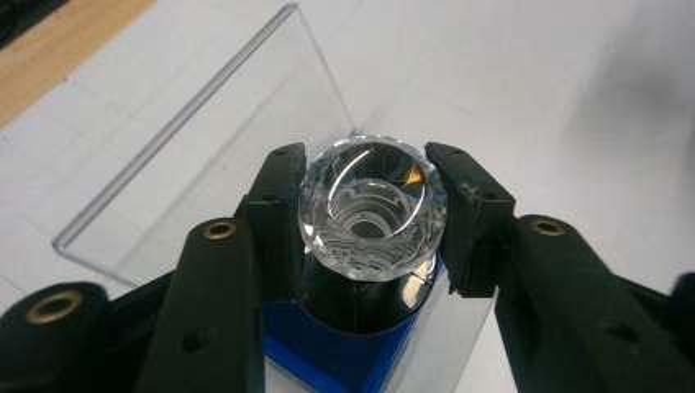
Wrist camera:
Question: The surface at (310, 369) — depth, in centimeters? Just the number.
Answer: 16.8

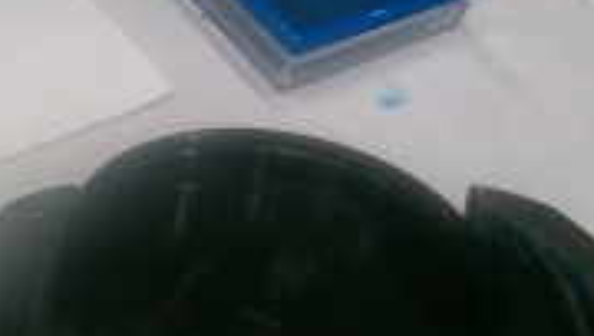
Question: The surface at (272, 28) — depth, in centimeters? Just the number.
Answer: 21.5

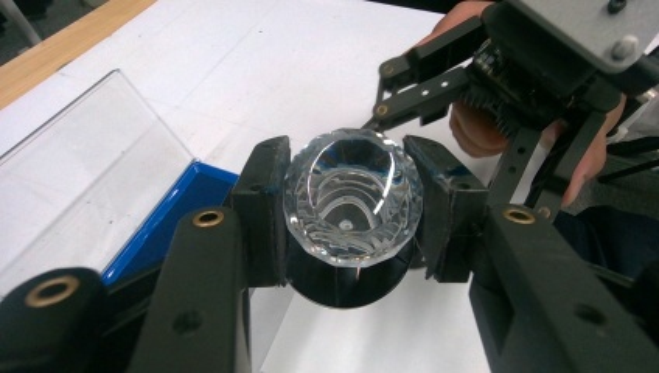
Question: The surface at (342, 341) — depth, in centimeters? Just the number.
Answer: 20.9

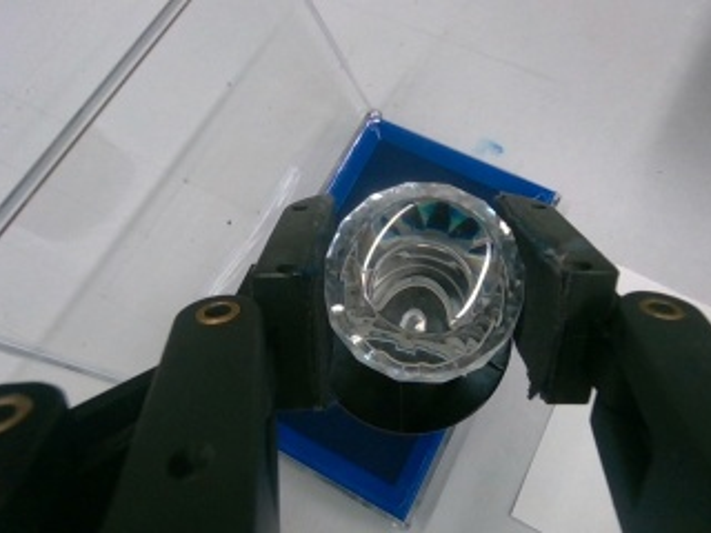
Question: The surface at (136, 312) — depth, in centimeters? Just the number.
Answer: 20.5

